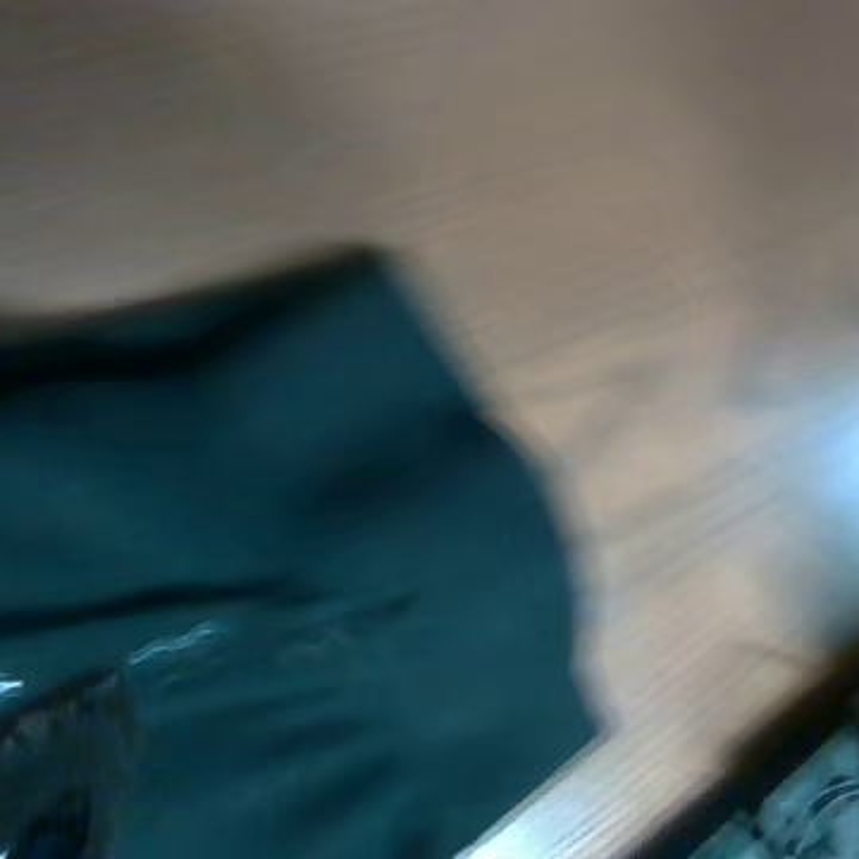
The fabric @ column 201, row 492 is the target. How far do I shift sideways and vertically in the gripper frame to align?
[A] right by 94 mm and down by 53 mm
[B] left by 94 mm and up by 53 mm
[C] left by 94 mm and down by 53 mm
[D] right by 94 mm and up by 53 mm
C
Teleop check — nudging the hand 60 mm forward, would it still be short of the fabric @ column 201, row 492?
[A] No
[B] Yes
B
